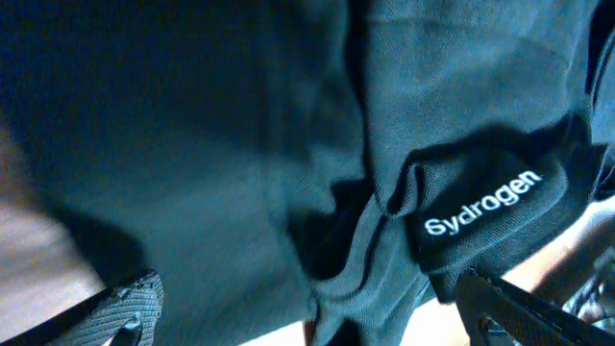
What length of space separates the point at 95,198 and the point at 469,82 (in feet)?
0.435

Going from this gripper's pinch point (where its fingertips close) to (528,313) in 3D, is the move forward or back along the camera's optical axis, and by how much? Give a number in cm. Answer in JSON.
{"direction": "back", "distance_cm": 2.8}

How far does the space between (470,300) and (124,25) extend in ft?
0.380

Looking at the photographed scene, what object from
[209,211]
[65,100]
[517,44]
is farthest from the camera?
[517,44]

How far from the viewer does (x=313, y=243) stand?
0.389 ft

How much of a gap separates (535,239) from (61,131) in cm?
16.7

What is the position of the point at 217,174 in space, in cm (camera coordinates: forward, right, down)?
(9.6, -2.8, 0.0)

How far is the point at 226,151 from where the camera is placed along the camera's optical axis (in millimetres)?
95

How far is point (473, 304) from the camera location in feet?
0.280

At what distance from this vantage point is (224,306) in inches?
4.58

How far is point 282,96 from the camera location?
0.096 metres

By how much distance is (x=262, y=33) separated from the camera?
0.289 ft

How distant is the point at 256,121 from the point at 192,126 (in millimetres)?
19

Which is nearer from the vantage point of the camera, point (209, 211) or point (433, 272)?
point (209, 211)

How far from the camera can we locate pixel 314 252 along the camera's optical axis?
11.7cm

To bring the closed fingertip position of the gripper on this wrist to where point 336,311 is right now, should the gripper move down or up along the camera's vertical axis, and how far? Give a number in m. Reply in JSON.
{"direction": "down", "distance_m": 0.021}

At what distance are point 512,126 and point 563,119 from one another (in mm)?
42

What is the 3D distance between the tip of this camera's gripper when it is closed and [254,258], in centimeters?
2.8

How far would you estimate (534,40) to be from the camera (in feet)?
0.404

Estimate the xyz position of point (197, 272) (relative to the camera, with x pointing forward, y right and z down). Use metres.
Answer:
(0.106, -0.038, 0.034)

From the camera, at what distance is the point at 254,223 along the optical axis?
10.9cm

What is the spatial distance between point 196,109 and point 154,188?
0.026 metres

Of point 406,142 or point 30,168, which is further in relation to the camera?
point 406,142

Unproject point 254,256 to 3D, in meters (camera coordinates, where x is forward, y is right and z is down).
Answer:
(0.115, -0.020, 0.031)

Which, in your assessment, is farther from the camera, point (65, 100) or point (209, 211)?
point (209, 211)

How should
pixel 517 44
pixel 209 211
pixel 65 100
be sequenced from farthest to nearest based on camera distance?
pixel 517 44 > pixel 209 211 > pixel 65 100

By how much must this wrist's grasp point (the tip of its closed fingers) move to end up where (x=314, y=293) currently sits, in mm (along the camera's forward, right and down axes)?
(30, 3, 15)
